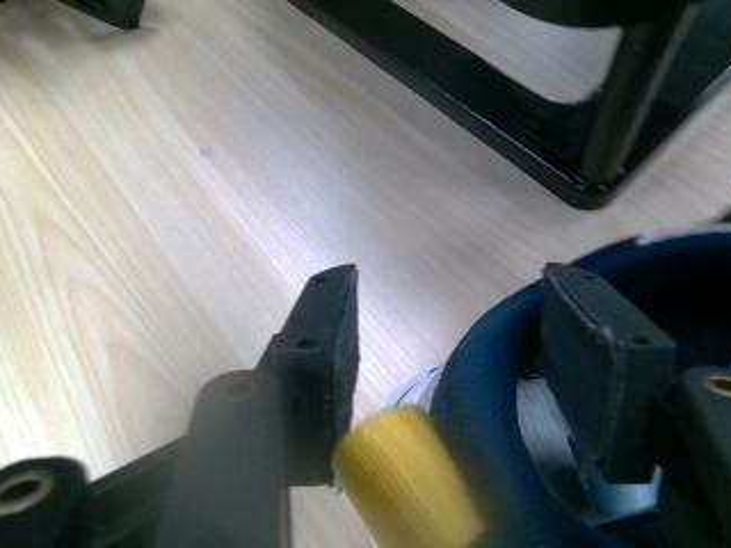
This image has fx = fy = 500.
[request] Say the depth of the surface at x=199, y=329.
[reply] 20.5 centimetres
[request] If you measured straight from the surface at x=629, y=421 to the surface at x=7, y=227 with a ruler, what would you get?
[reply] 27.4 centimetres
[request] The surface at x=145, y=108 vs the surface at x=709, y=154, which is nearer the lens?
[reply] the surface at x=709, y=154
[request] Tell me the distance between the camera and the surface at x=7, y=227.
[reply] 24.5 centimetres
[request] Estimate depth: the surface at x=302, y=78.
[reply] 25.7 centimetres
[request] Estimate the camera's range to the surface at x=439, y=206.
[reply] 21.0 centimetres
